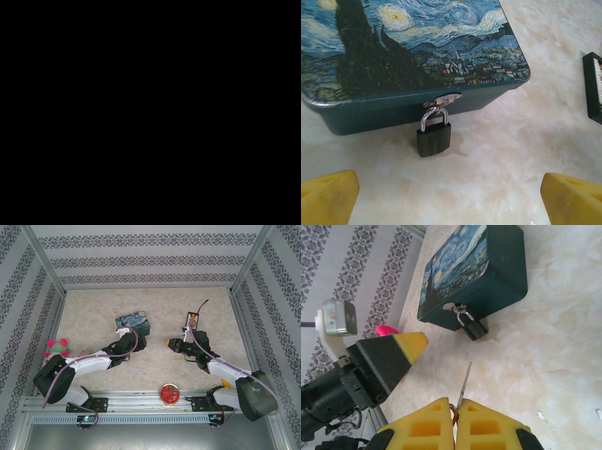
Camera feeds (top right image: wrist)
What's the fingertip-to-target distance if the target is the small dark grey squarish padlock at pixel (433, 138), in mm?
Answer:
71 millimeters
